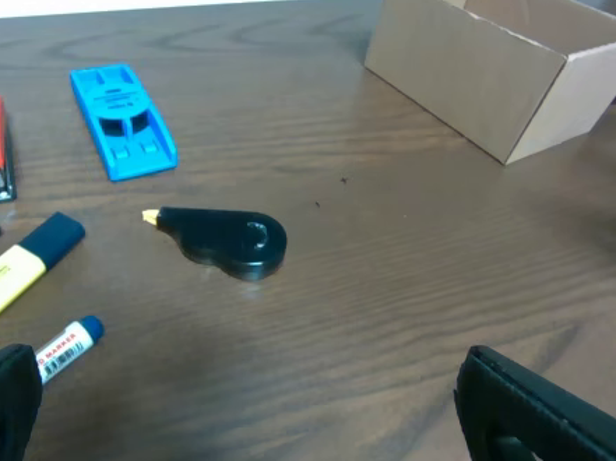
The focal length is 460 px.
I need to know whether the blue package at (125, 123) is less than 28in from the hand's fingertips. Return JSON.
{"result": true}

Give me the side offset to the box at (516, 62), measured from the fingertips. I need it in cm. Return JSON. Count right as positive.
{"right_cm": 20.9}

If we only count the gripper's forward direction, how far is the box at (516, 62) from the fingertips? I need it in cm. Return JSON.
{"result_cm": 29.1}

